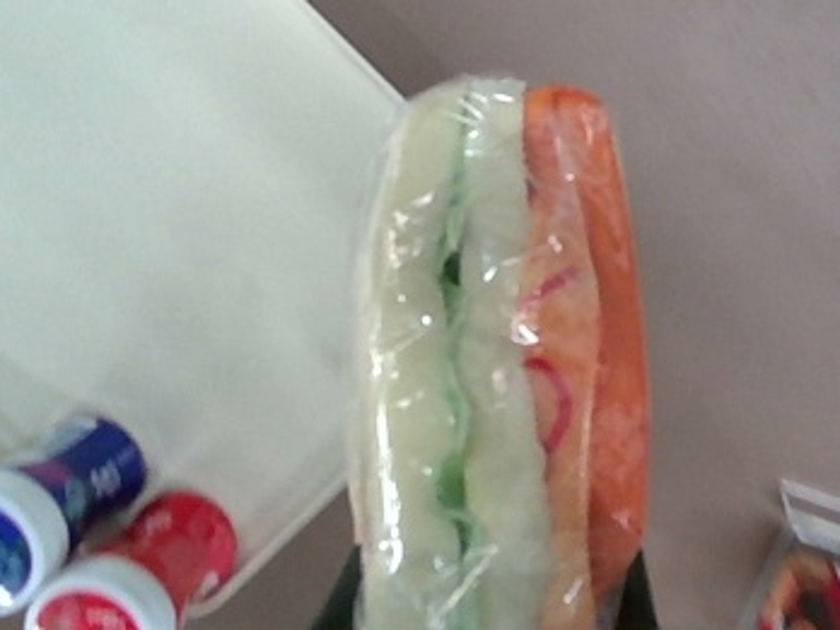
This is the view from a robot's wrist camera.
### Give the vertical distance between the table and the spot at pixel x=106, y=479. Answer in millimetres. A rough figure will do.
28

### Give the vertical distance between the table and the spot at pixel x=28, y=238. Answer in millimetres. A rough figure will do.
0

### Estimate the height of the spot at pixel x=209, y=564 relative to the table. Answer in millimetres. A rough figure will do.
24

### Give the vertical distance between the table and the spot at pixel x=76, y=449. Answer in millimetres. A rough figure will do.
30

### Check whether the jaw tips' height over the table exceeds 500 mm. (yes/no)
no

